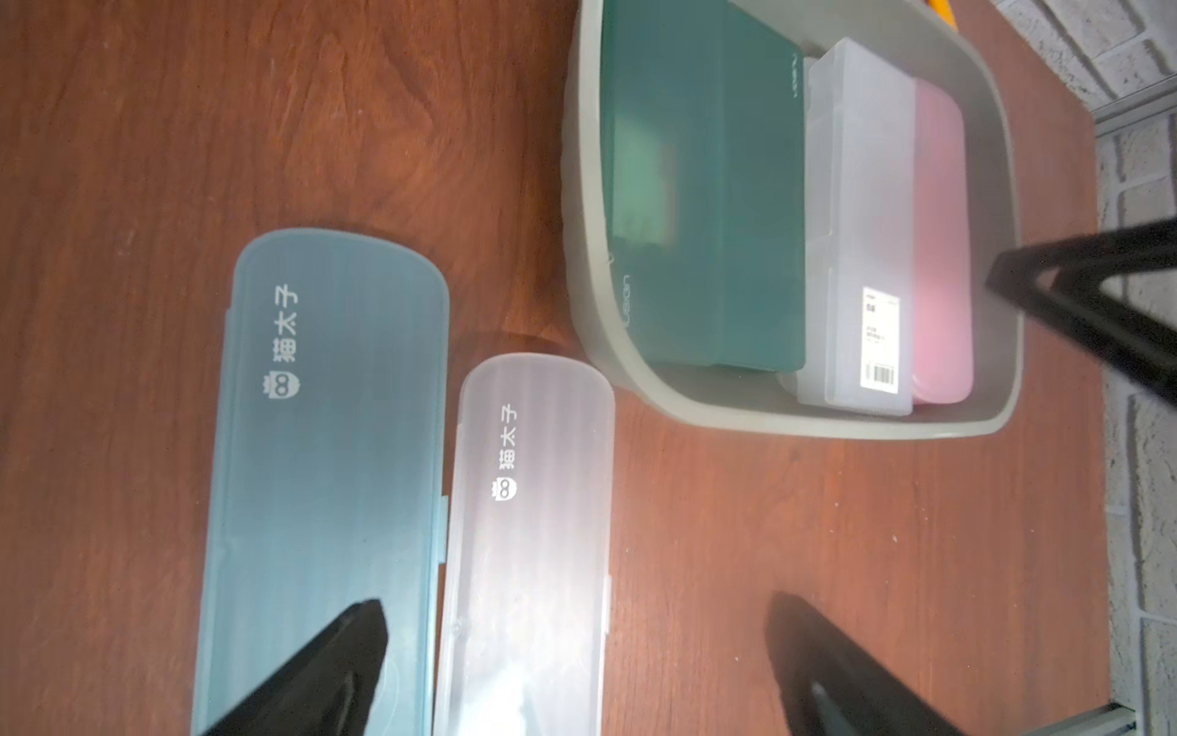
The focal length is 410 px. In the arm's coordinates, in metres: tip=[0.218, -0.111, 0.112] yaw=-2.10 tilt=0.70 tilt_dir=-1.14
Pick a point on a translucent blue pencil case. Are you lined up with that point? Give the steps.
Translucent blue pencil case: at (324, 446)
Where the gripper would land if lowered vertically: (487, 519)
Offset right in the picture ≈ -0.062 m
Offset up in the picture ≈ 0.032 m
Picture right, in the arm's axes = (cos(yaw), sin(yaw)) = (cos(-2.10), sin(-2.10)) = (-0.505, -0.863)
Picture up, in the arm's axes = (-sin(yaw), cos(yaw)) = (0.863, -0.505)
Move = offset right * picture right + offset up * picture up = -0.062 * (-0.505, -0.863) + 0.032 * (0.863, -0.505) = (0.059, 0.037) m
New position = tip + move = (0.218, -0.111) + (0.059, 0.037) = (0.277, -0.074) m
Length of the move = sqrt(0.059^2 + 0.037^2) = 0.070 m
Lined up (within 0.02 m)? 0.070 >= 0.02, so no
